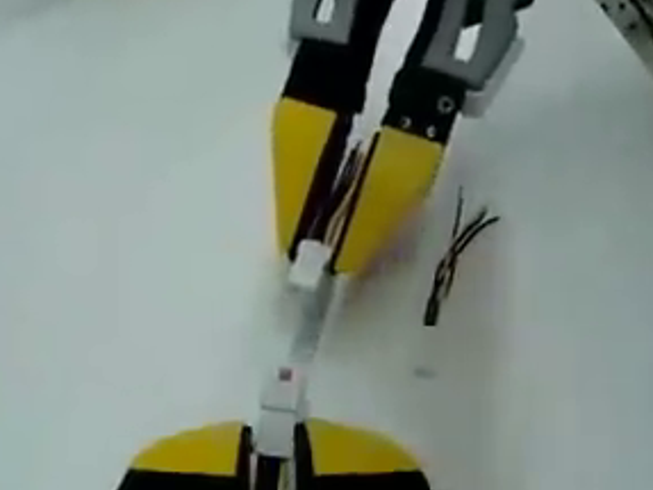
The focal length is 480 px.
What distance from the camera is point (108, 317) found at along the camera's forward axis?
0.180 m

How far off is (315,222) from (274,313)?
0.045 m

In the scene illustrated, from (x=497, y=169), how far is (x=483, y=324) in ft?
0.332

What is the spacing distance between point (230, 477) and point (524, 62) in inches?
14.28

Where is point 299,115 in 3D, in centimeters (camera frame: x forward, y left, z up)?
(14.7, 0.8, 4.1)

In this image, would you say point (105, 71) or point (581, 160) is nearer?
point (581, 160)

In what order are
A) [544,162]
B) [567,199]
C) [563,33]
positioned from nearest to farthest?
[567,199] → [544,162] → [563,33]

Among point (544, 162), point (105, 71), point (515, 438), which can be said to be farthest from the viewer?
point (105, 71)

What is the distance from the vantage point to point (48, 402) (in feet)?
0.500

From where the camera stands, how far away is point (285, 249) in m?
0.152

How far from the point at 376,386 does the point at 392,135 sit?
0.281 ft

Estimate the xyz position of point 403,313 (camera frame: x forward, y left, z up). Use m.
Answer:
(0.186, -0.030, -0.027)

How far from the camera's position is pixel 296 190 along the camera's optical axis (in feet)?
0.491

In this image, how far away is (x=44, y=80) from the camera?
0.326m

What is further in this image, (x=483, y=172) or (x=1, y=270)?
(x=483, y=172)

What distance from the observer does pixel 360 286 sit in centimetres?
19.5

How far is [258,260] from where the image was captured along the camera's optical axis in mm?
203

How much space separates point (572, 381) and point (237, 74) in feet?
0.921

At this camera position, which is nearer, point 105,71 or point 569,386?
point 569,386

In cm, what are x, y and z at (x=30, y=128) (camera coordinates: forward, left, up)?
(27.7, 20.3, 7.7)

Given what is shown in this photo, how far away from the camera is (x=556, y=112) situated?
0.950ft

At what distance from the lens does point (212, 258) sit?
0.204 m
